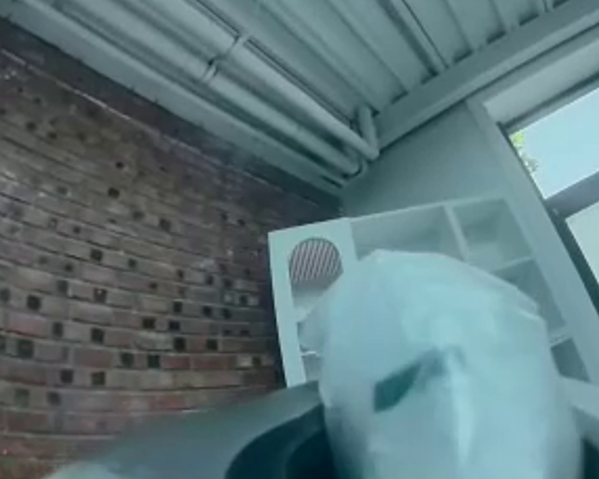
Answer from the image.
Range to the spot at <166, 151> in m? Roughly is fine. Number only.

1.3

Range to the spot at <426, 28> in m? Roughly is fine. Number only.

1.4

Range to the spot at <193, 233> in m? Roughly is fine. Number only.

1.3

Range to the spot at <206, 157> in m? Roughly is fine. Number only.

1.5

